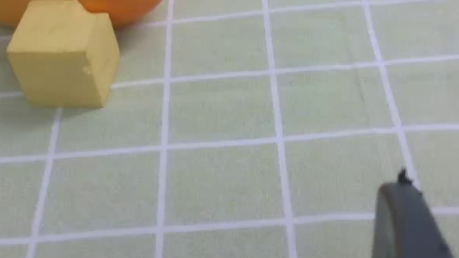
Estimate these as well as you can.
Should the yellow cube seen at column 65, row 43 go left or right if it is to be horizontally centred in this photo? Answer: right
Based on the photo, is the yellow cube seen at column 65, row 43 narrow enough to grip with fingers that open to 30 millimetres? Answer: no
